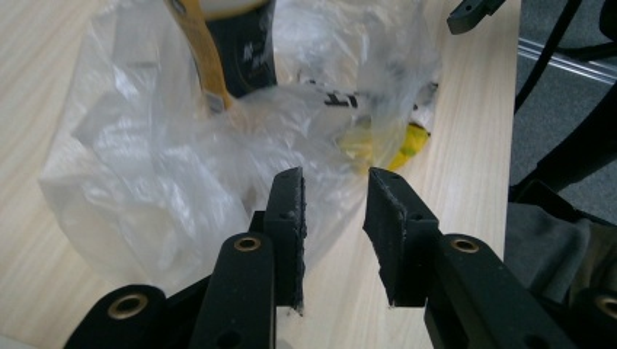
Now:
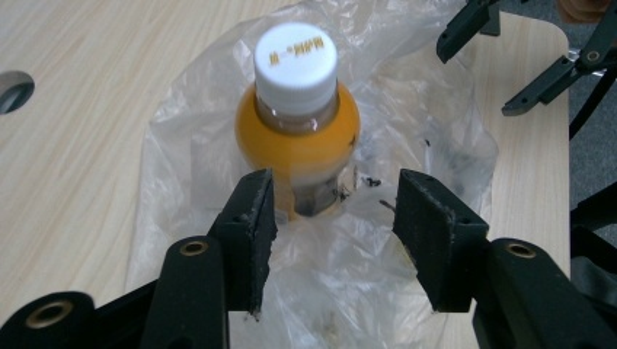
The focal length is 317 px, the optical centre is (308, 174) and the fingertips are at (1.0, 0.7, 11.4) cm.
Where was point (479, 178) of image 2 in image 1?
[419, 76]
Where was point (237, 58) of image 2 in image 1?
out of view
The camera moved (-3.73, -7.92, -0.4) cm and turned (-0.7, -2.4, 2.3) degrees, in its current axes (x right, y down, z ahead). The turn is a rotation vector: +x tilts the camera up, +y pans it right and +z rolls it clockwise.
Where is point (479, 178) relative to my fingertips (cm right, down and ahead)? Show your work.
In image 1: (419, 76)
Lens distortion: small
With the camera's turn undone = (419, 76) rotated by (0.7, 2.4, -2.3) degrees = (430, 65)
Disparity in y = 65 - 178 = -113 px
Pixels from centre = 65 - 174 = -109 px
Depth = (focal length * move down - pixels from centre * move ahead) / disparity = (317 * (-7.92) - (-109) * (-0.4)) / (-113) = (-2510.64 - 43.6) / (-113) = -2554.24 / (-113) = 22.6 cm
Right of the camera = (x - centre x) * depth / focal length = (479 - 308) * 22.6 / 317 = 12.2 cm
Down from the camera = (y - centre y) * depth / focal length = (178 - 174) * 22.6 / 317 = 0.3 cm
Offset = (right, down, depth) - fingertips = (12.2, 0.3, 22.6) - (1.0, 0.7, 11.4) = (11.2, -0.4, 11.2) cm
Would the fingertips close on that exact spot? no
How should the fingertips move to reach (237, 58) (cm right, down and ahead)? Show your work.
In image 1: out of view, so can't triangulate
Estimated depth ~ 25.2 cm
Right of the camera = (x - centre x) * depth / focal length = (237 - 308) * 25.2 / 317 = -5.6 cm
Down from the camera = (y - centre y) * depth / focal length = (58 - 174) * 25.2 / 317 = -9.2 cm
Offset = (right, down, depth) - fingertips = (-5.6, -9.2, 25.2) - (1.0, 0.7, 11.4) = (-6.6, -9.9, 13.8) cm
Would the fingertips close on that exact spot? no
